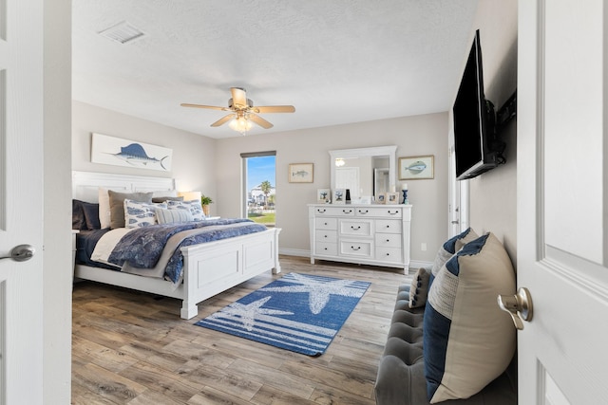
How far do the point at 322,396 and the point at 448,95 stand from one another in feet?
11.7

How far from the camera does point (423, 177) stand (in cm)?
427

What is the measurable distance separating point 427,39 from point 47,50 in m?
2.47

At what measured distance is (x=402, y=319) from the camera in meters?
1.61

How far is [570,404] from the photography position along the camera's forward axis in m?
0.43

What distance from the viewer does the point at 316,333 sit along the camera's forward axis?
2.24m

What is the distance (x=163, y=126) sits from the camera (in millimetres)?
4812

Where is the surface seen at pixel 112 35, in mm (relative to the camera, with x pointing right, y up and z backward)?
(-1546, 1350, -2193)

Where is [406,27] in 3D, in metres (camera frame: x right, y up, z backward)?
(0.79, 1.36, -2.11)

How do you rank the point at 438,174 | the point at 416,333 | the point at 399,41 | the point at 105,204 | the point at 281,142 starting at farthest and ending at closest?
the point at 281,142, the point at 438,174, the point at 105,204, the point at 399,41, the point at 416,333

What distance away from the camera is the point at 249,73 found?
2842 mm

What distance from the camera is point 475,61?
4.06 feet

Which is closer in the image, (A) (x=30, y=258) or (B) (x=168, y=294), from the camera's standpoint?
(A) (x=30, y=258)

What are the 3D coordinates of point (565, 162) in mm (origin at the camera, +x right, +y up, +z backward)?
(436, 67, -453)

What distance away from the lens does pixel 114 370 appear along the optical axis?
70.3 inches

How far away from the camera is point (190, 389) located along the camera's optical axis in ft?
5.28

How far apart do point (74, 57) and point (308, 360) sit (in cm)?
332

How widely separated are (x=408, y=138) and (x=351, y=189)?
1238 mm

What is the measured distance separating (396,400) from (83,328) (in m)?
2.62

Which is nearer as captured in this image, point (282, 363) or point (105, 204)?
point (282, 363)

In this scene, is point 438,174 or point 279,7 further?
point 438,174

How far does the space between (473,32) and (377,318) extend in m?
2.51

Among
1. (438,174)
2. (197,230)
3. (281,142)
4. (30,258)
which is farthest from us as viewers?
(281,142)
